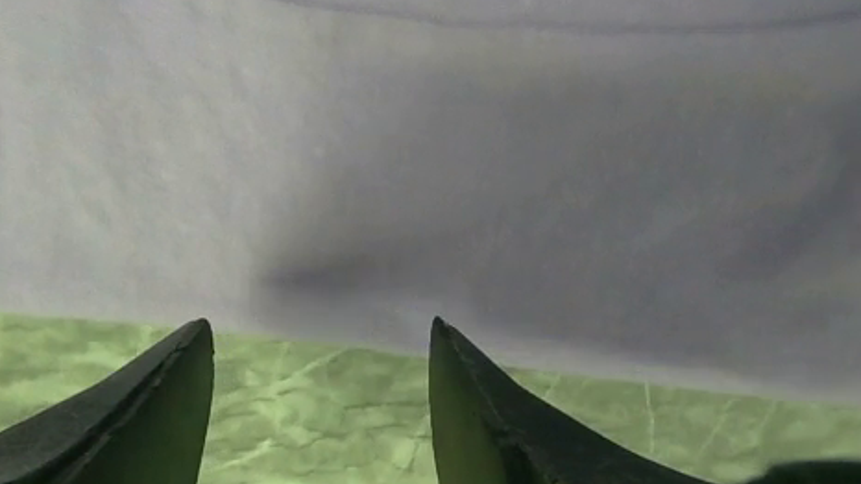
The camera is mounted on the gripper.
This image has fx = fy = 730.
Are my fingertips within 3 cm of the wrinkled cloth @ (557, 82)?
No.
